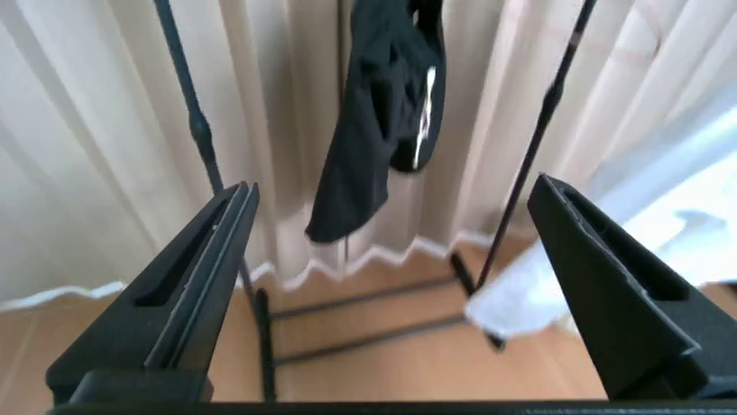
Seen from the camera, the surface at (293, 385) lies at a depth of 1.18 m.
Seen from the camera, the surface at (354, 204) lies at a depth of 0.68 m.
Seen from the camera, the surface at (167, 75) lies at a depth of 0.83 m.
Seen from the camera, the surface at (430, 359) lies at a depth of 1.25 m.
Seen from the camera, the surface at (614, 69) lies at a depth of 1.12 m.
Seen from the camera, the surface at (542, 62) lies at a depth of 1.05 m.
